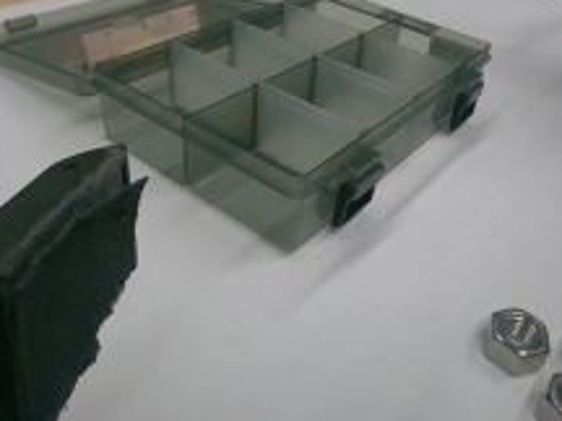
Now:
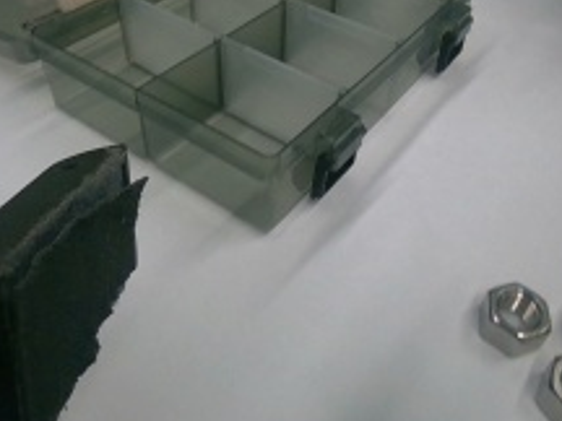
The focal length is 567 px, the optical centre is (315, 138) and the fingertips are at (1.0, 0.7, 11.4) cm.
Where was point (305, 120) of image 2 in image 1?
[330, 152]
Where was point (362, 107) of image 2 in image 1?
[382, 149]
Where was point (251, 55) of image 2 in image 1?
[284, 97]
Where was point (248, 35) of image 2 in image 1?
[282, 82]
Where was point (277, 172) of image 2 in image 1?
[304, 193]
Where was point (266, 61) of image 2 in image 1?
[297, 102]
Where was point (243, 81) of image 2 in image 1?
[275, 121]
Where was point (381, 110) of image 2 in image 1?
[398, 159]
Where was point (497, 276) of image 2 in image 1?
[501, 303]
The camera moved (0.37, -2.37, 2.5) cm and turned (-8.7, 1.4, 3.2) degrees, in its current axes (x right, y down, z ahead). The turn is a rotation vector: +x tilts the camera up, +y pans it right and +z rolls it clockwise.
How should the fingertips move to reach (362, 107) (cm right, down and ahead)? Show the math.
Match in image 1: (382, 149)
Lens distortion: small
Corrected for the turn = (382, 149) rotated by (8.7, -1.4, -3.2) degrees = (367, 59)
Shift in y = 59 − 107 = -48 px
Pixels from centre = 59 − 138 = -79 px
Depth = (focal length × move down − pixels from centre × move ahead) / shift = (567 × (-2.37) − (-79) × 2.5) / (-48) = (-1343.79 − (-197.5)) / (-48) = -1146.29 / (-48) = 23.9 cm
Right of the camera = (x − centre x) × depth / focal length = (362 − 315) × 23.9 / 567 = 2.0 cm
Down from the camera = (y − centre y) × depth / focal length = (107 − 138) × 23.9 / 567 = -1.3 cm
Offset = (right, down, depth) − fingertips = (2.0, -1.3, 23.9) − (1.0, 0.7, 11.4) = (1.0, -2.0, 12.5) cm
Between the fingers? no
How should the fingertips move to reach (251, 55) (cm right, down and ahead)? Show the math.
Match in image 1: (284, 97)
Lens distortion: small
Corrected for the turn = (284, 97) rotated by (8.7, -1.4, -3.2) degrees = (264, 11)
Shift in y = 11 − 55 = -44 px
Pixels from centre = 11 − 138 = -127 px
Depth = (focal length × move down − pixels from centre × move ahead) / shift = (567 × (-2.37) − (-127) × 2.5) / (-44) = (-1343.79 − (-317.5)) / (-44) = -1026.29 / (-44) = 23.3 cm
Right of the camera = (x − centre x) × depth / focal length = (251 − 315) × 23.3 / 567 = -2.6 cm
Down from the camera = (y − centre y) × depth / focal length = (55 − 138) × 23.3 / 567 = -3.4 cm
Offset = (right, down, depth) − fingertips = (-2.6, -3.4, 23.3) − (1.0, 0.7, 11.4) = (-3.6, -4.1, 11.9) cm
Between the fingers? no
